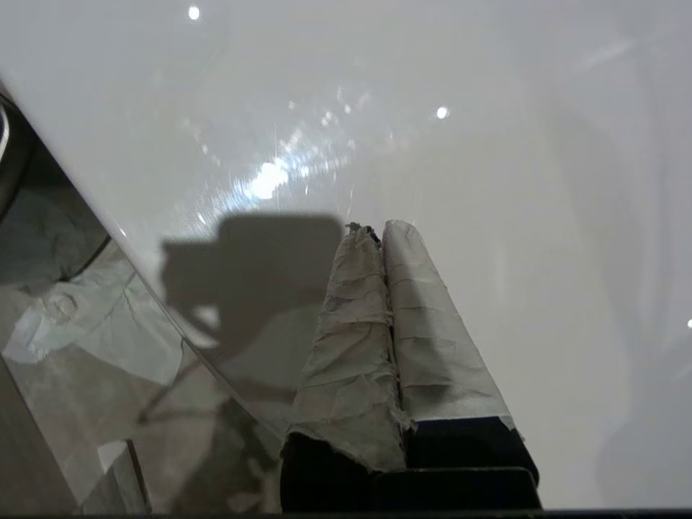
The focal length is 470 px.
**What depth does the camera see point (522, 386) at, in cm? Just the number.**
20.2

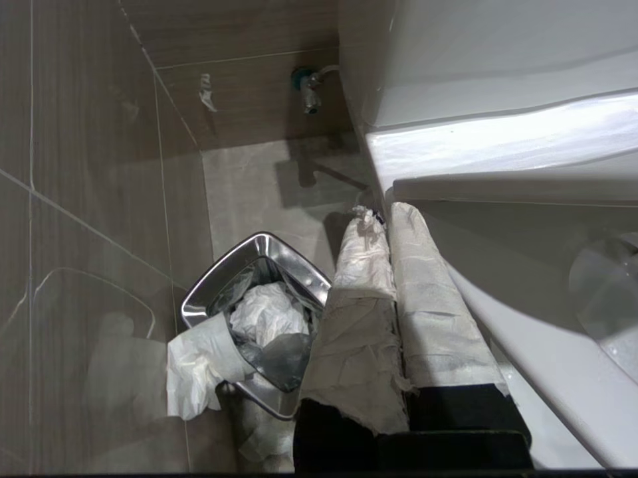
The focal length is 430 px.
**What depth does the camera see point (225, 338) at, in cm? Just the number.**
52.7

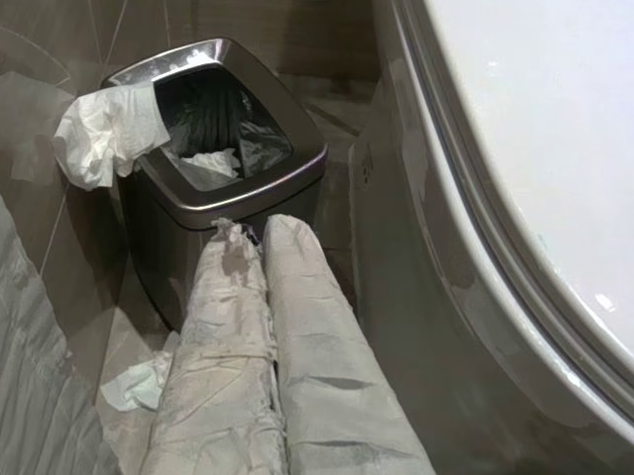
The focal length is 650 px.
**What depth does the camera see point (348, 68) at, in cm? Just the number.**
113.4

